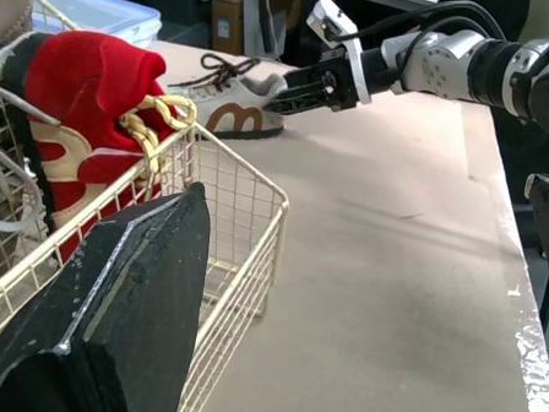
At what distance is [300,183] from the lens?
0.492m

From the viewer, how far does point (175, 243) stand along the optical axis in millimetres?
81

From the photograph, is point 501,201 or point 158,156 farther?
point 501,201

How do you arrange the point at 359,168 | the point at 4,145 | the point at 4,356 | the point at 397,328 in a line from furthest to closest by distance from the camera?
1. the point at 359,168
2. the point at 397,328
3. the point at 4,145
4. the point at 4,356

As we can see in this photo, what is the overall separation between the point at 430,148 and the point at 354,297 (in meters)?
0.260

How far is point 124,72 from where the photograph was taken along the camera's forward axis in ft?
0.745

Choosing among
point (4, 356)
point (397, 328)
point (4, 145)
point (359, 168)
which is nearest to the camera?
point (4, 356)

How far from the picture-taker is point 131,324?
65 mm

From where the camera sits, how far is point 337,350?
1.116 feet

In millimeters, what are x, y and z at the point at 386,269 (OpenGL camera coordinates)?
(96, -53, -406)

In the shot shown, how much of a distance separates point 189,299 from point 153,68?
0.175 meters

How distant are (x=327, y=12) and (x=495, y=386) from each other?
0.363 m

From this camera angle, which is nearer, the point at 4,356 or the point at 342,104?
the point at 4,356

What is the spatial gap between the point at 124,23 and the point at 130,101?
43.0 cm

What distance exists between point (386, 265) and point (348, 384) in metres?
0.121

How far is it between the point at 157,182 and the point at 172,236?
0.203 m

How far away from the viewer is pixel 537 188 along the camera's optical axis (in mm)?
93

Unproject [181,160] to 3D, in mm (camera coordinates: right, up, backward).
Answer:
(-56, 29, -300)

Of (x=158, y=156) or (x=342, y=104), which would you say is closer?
(x=158, y=156)

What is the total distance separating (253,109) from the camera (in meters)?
0.508

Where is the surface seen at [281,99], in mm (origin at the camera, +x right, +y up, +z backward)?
(8, 112, -500)

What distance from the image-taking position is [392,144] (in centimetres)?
56.4

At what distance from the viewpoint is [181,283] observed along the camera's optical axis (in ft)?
0.275
